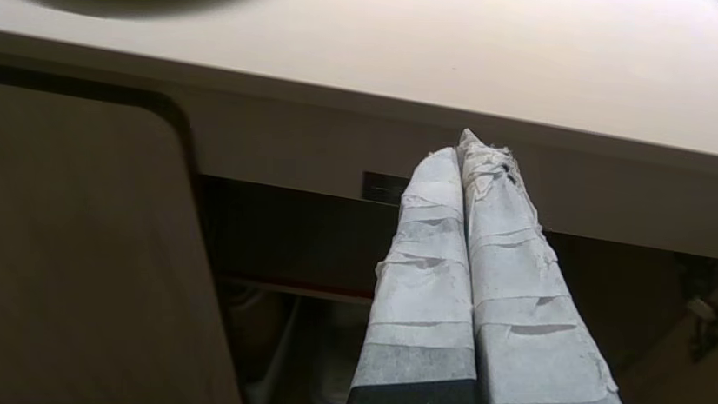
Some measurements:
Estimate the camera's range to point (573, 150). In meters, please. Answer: 0.305 m
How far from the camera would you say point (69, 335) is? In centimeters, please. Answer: 59.3 cm
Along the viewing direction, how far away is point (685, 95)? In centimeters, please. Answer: 31.4 cm
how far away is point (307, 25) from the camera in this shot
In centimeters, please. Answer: 32.7 cm
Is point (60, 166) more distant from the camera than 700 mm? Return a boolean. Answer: False
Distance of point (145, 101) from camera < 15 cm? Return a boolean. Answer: False
